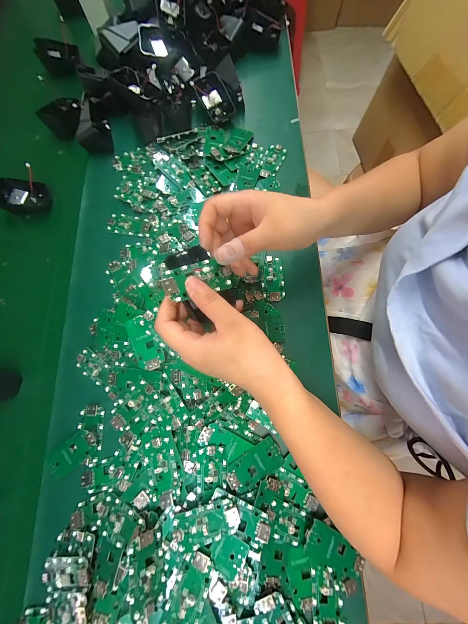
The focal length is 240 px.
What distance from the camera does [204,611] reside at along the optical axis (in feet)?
0.704

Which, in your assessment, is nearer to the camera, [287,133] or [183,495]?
[183,495]

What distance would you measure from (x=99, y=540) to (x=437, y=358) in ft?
1.184

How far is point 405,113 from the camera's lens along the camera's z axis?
1.723 feet

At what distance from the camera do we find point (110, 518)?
0.250m

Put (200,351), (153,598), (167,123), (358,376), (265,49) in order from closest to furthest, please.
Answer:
(200,351) → (153,598) → (358,376) → (167,123) → (265,49)

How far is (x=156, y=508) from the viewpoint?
250 millimetres

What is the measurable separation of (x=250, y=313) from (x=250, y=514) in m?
0.209

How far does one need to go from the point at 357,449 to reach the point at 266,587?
16.7 centimetres

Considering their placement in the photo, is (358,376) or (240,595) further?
(358,376)

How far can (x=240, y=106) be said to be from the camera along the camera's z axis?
1.286ft

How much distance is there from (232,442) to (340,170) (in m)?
1.500

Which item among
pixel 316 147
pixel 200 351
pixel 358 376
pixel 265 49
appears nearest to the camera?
pixel 200 351

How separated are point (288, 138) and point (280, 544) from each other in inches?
21.07

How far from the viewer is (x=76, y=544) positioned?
0.818 feet

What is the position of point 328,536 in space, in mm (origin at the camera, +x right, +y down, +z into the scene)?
(95, 226, 243)

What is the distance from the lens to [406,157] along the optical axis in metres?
0.301

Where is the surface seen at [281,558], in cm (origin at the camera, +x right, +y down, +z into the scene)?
(4.8, 24.8, 24.3)

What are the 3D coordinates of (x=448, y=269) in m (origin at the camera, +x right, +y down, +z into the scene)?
(0.153, -0.030, 0.173)

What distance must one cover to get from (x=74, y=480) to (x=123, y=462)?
6.7cm

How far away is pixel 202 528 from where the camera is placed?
0.230 metres

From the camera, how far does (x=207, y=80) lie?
378 mm

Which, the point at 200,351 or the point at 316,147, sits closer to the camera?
the point at 200,351
